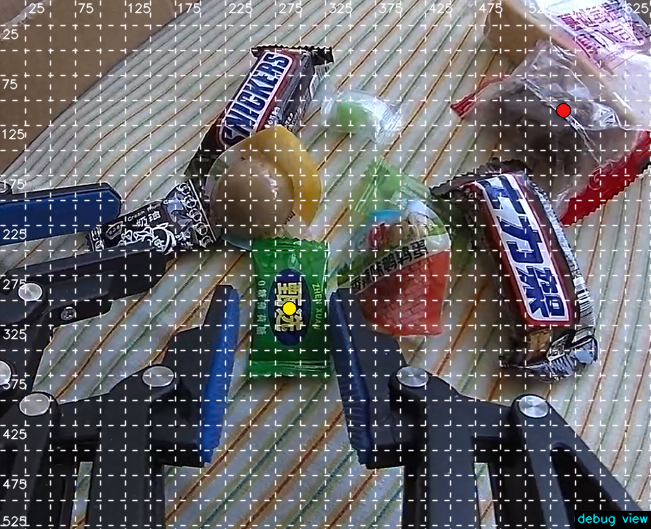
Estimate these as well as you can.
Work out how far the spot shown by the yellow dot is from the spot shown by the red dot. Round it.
roughly 0.12 metres
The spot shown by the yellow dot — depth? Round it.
roughly 0.12 metres
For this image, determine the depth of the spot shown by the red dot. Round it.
roughly 0.13 metres
